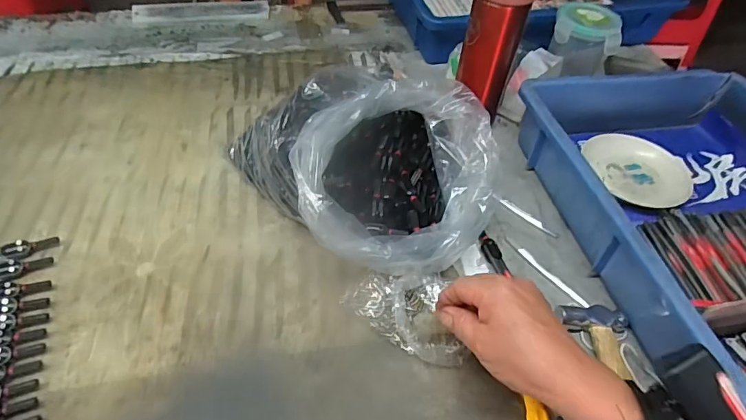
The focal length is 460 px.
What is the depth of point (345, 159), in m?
0.38
